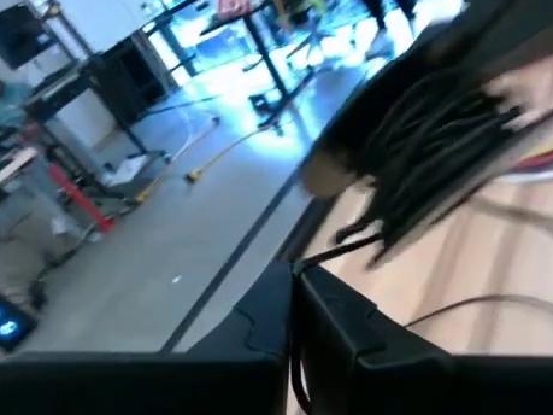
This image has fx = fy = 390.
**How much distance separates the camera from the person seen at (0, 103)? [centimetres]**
roughly 296.4cm

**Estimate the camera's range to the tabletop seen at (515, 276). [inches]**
roughly 12.4in

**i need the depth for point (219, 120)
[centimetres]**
roughly 358.4cm

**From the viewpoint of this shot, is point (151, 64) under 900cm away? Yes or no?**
yes

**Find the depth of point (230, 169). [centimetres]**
roughly 269.7cm

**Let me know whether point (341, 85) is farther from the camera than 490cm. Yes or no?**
no

